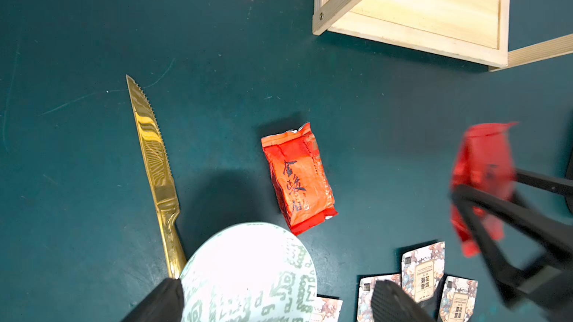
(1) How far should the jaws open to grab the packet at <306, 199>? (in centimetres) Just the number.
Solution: 5.2
